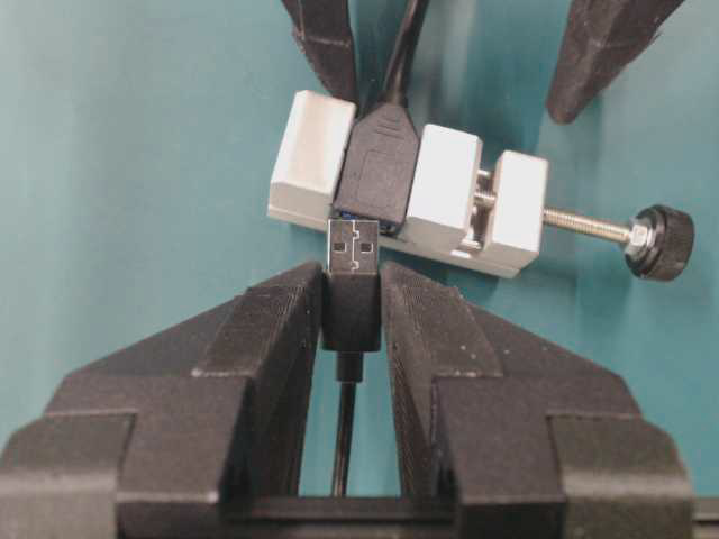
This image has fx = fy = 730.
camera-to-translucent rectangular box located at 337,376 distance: Not visible
camera depth of the connector located at 376,168: 6in
estimated depth of the point at 201,103: 7in
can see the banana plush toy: NO
